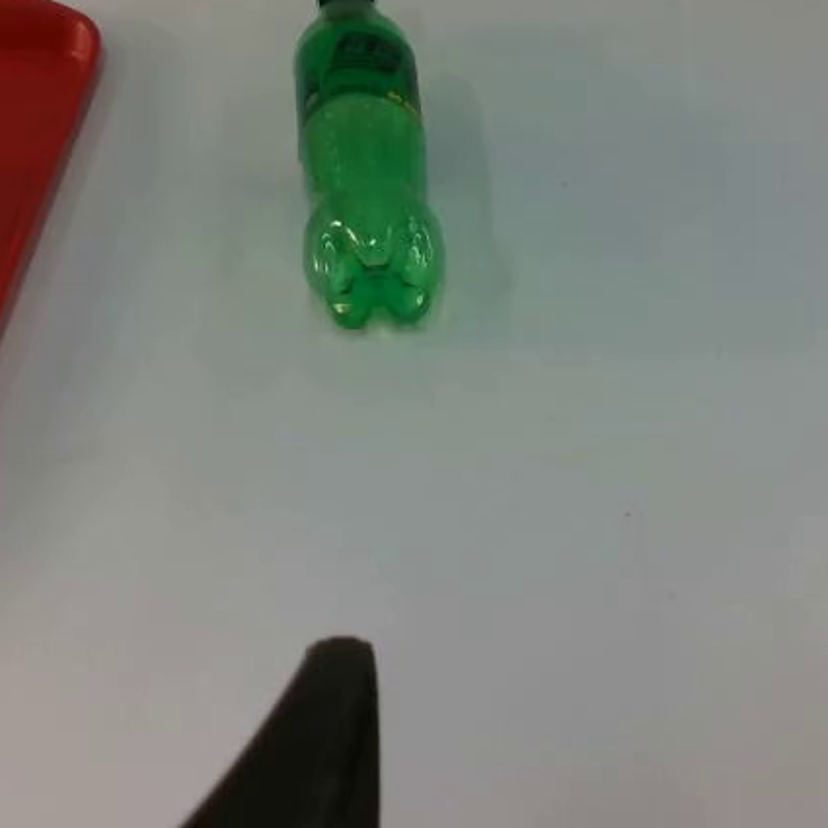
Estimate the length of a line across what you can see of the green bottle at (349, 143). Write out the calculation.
True size ~ 5.7 cm
Edge pixels: (301, 146), (423, 140)
Apparent size = sqrt((423 - 301)**2 + (146 - 140)**2) = 122 px
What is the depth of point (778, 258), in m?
0.55
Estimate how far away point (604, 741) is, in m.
0.40
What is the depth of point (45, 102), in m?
0.64
